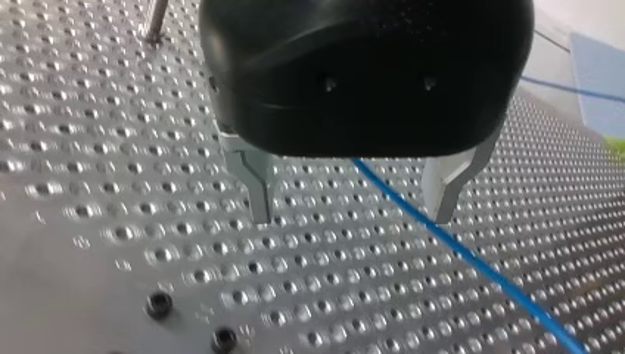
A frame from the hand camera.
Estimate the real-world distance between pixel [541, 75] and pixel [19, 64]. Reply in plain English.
approx 1168 millimetres
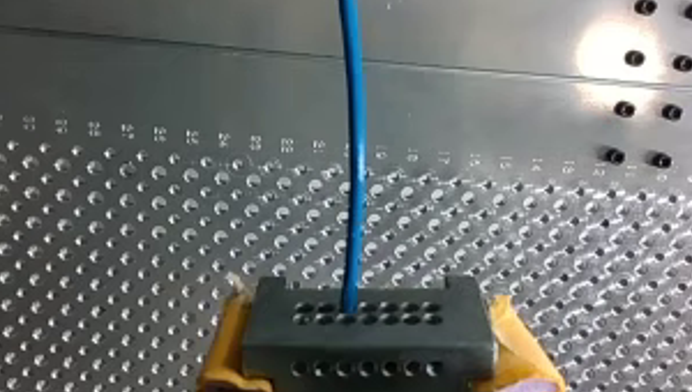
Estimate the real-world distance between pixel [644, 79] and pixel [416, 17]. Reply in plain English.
approx 146 millimetres
